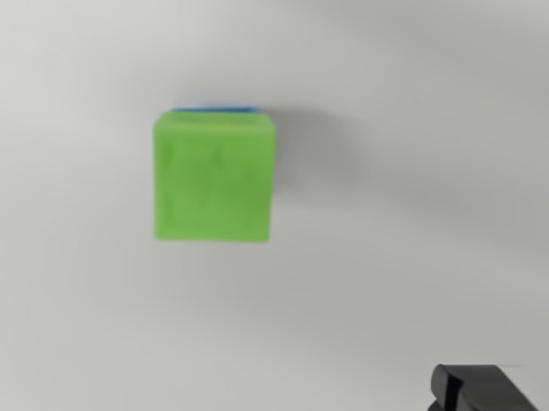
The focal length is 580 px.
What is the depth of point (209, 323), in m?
0.400
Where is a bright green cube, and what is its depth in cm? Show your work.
Pixel: (214, 156)
Endpoints: (155, 176), (272, 176)
Apparent size = 272 − 155 = 117 px
Physical size ≈ 5.3 cm
Depth = focal length × physical size / apparent size = 580 × 5.3 / 117 = 26.3 cm
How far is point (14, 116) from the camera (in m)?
0.363
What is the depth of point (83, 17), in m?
0.346
